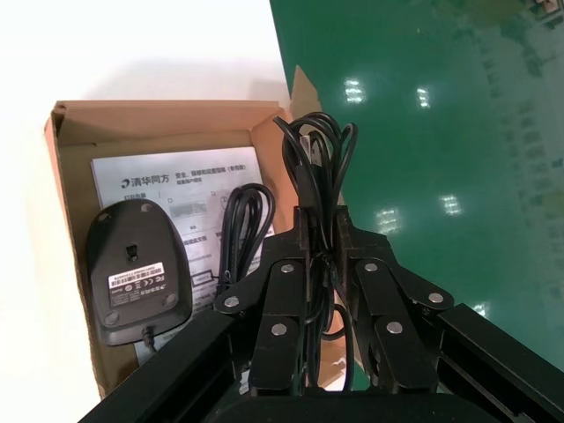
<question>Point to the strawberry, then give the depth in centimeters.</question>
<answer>not found</answer>
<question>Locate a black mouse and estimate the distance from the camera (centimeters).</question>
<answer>135,269, 25.5 centimeters</answer>
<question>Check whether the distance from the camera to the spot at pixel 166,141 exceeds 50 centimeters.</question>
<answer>no</answer>
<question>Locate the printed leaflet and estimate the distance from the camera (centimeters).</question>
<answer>177,180, 33.7 centimeters</answer>
